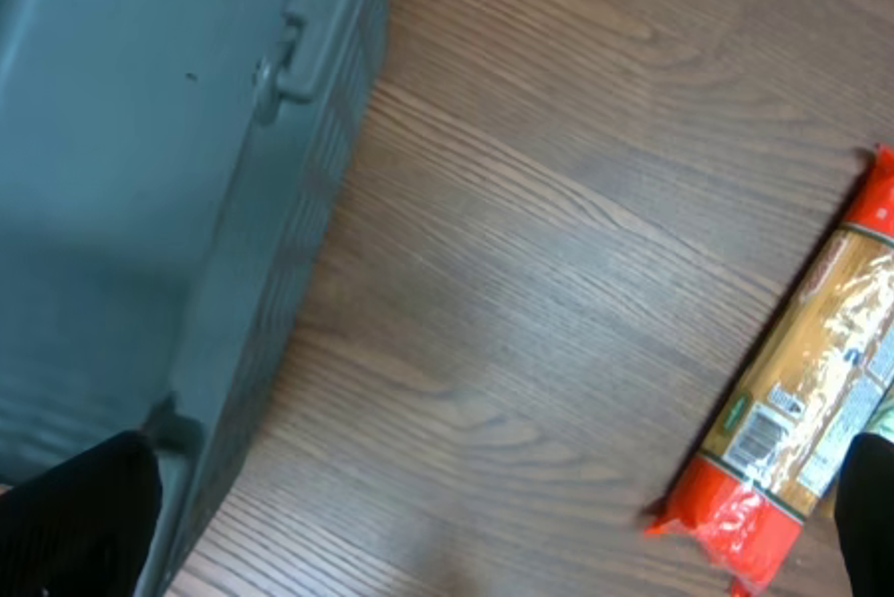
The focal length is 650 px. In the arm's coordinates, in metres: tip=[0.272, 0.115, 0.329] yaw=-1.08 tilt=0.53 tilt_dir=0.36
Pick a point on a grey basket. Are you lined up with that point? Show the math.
Grey basket: pixel (117, 34)
Spot straight below the gripper: (447, 327)
Gap right in the image ≈ -0.217 m
Gap up in the image ≈ 0.188 m
Image right, in the arm's axes = (cos(yaw), sin(yaw)) = (cos(-1.08), sin(-1.08)) = (0.471, -0.882)
Image up, in the arm's axes = (-sin(yaw), cos(yaw)) = (0.882, 0.471)
Move = gap right * image right + gap up * image up = -0.217 * (0.471, -0.882) + 0.188 * (0.882, 0.471) = (0.064, 0.280) m
New position = tip + move = (0.272, 0.115) + (0.064, 0.280) = (0.336, 0.395) m
Distance to move = sqrt(0.064^2 + 0.280^2) = 0.287 m
Lined up (within 0.02 m)? 0.287 >= 0.02, so no
